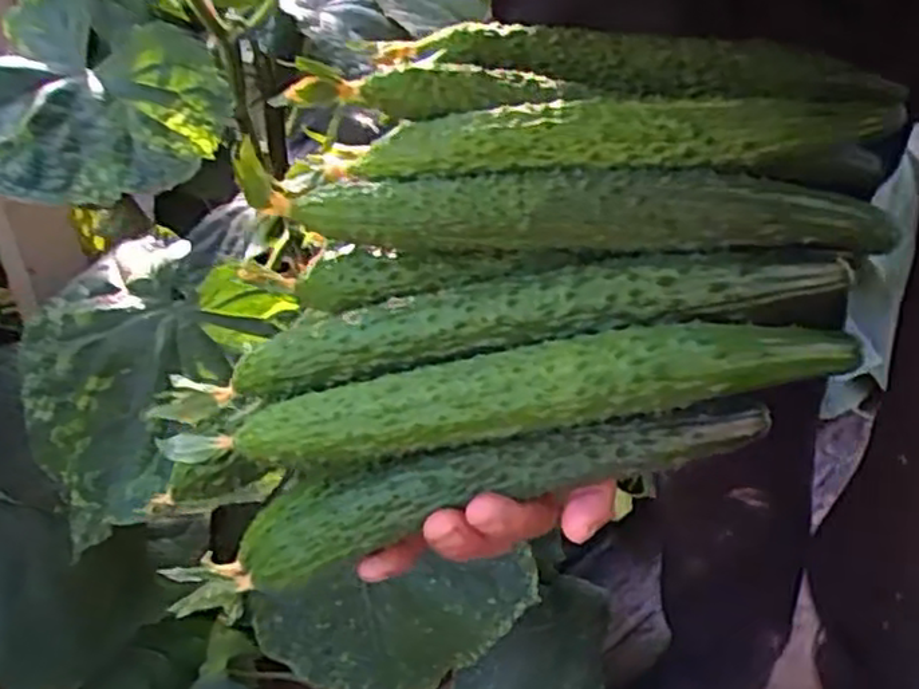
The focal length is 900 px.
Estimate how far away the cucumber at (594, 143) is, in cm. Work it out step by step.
Edges: (372, 143), (900, 122)
Physical size ≈ 22.4 cm
Apparent size = √((900 − 372)² + (143 − 122)²) = 528 px
Distance = focal length × physical size ÷ apparent size = 900 × 22.4 ÷ 528 = 38.2 cm
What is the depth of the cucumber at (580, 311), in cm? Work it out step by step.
Edges: (233, 372), (846, 260)
Physical size ≈ 26.1 cm
Apparent size = √((846 − 233)² + (372 − 260)²) = 623 px
Distance = focal length × physical size ÷ apparent size = 900 × 26.1 ÷ 623 = 37.7 cm
